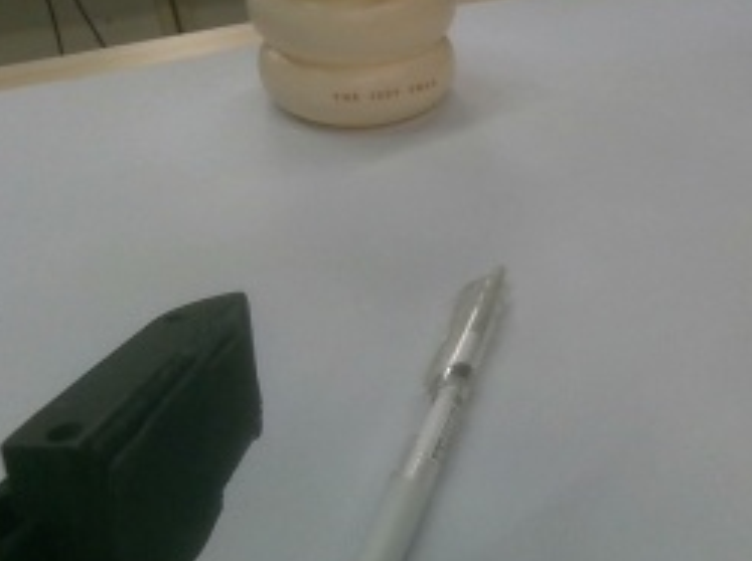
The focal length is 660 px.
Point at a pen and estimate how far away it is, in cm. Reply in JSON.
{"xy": [433, 441], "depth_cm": 18.7}
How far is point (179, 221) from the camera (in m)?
0.27
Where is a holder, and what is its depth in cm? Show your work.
Location: (348, 16)
Opposite edges: (252, 22), (448, 22)
Span in the image = 448 − 252 = 196 px
True span ≈ 9.2 cm
Distance from the camera = focal length × true span ÷ span in the image = 660 × 9.2 ÷ 196 = 31.0 cm
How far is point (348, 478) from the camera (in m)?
0.18
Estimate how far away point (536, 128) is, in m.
0.34
